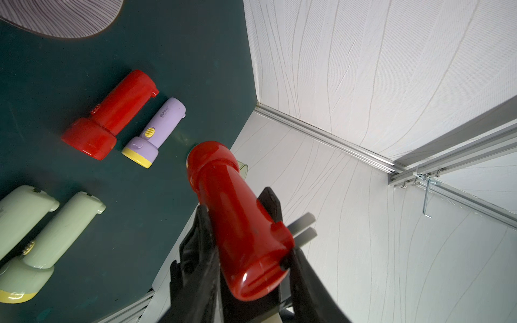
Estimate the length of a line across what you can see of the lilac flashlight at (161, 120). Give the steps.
Actual size ≈ 11.8 cm
Opposite edges: (134, 161), (177, 99)
Size in the image = sqrt((177 - 134)^2 + (161 - 99)^2) = 75 px
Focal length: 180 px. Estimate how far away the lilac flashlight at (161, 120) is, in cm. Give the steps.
Depth = focal length * actual size / size in the image = 180 * 11.8 / 75 = 28.3 cm
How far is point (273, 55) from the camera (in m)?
0.516
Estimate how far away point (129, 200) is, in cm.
34.7
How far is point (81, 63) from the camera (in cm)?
20.3
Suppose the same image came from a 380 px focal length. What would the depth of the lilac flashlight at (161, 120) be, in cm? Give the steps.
Depth = focal length * actual size / size in the image = 380 * 11.8 / 75 = 59.8 cm
